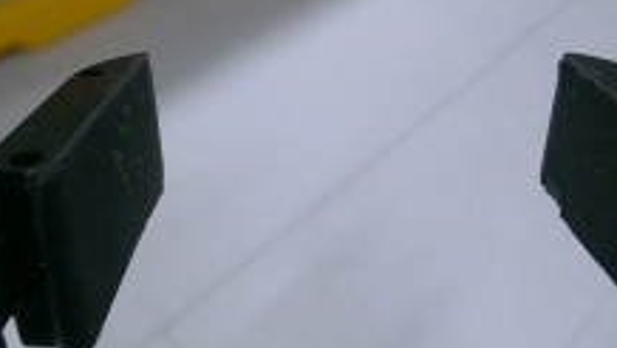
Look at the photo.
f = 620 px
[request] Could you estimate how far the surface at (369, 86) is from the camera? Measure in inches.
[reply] 10.4 in.
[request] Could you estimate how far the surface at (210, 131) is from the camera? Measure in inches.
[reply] 9.7 in.
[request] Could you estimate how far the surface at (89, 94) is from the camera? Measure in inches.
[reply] 3.8 in.
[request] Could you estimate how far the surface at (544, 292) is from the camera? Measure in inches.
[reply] 8.1 in.
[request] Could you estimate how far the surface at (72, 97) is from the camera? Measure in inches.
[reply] 3.8 in.
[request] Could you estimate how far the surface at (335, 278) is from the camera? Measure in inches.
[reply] 8.1 in.
